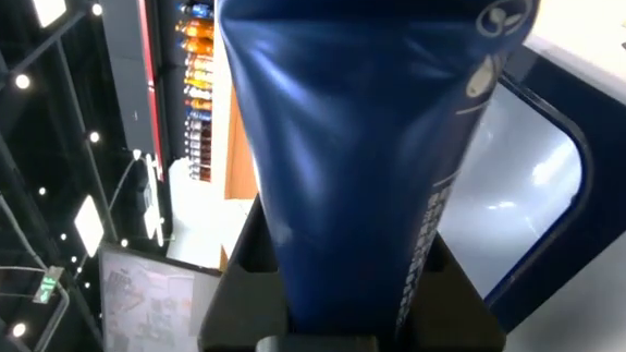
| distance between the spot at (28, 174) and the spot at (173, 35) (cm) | 247 |
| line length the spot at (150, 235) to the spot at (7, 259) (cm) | 155 |
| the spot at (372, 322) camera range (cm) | 7 |
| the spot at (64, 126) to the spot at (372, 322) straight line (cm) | 441 |
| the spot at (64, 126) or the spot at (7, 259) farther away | spot at (64, 126) |
